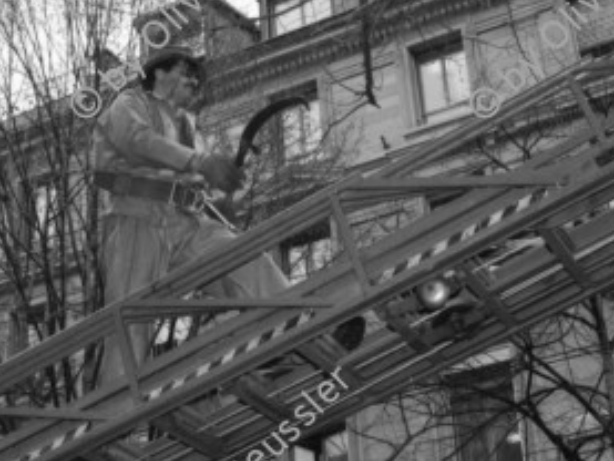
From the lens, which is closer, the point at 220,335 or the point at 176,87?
the point at 220,335

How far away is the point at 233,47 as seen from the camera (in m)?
16.9

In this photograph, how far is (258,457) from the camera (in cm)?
921

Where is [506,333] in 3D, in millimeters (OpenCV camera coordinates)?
(1232, 640, 8236)

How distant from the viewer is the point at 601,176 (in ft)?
23.8

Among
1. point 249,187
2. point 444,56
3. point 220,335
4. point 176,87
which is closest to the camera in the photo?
point 220,335

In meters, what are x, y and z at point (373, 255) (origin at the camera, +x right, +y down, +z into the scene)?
(0.38, 0.15, 7.64)

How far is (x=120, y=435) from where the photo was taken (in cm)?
759

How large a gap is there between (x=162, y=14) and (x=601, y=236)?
6741 millimetres

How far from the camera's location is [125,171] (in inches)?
343

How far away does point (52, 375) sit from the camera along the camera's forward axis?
1369cm

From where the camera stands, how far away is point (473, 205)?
7.55 m

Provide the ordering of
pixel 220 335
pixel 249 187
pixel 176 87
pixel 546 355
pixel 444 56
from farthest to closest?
pixel 444 56 > pixel 546 355 > pixel 249 187 > pixel 176 87 > pixel 220 335

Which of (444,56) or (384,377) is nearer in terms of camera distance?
(384,377)

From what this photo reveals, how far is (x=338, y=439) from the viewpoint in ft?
78.2

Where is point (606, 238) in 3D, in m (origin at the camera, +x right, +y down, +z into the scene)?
(1.81, 0.05, 8.10)

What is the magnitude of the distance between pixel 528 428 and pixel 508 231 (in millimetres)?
14848

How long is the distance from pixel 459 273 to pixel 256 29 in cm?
561

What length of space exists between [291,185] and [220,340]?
8.21m

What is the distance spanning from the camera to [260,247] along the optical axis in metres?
7.68

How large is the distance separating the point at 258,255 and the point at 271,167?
829 cm

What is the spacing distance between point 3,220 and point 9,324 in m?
2.10

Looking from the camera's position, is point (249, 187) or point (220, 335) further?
point (249, 187)
